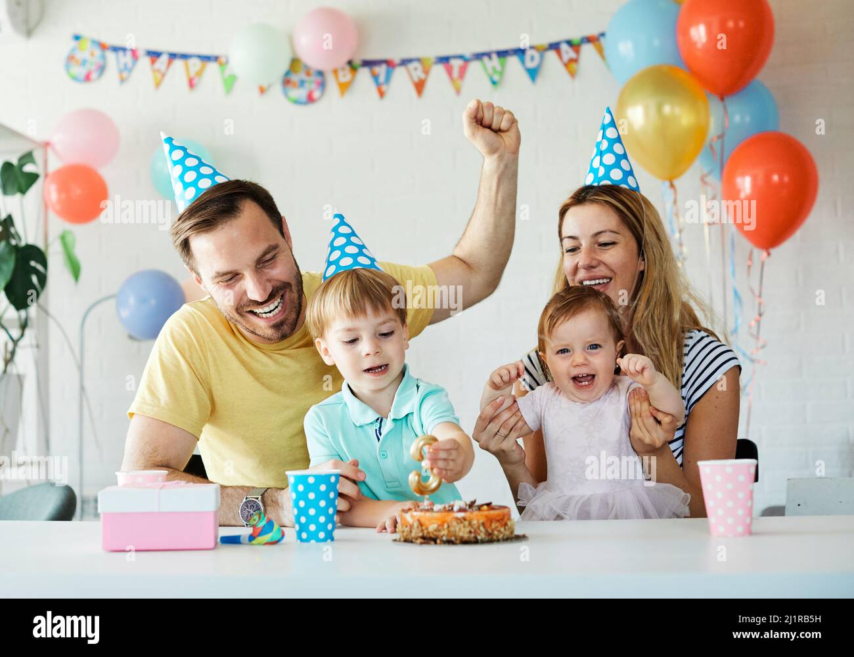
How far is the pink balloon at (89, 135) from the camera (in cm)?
409.8
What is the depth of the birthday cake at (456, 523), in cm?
119.1
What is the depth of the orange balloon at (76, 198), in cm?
397.1
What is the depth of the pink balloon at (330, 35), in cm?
403.1
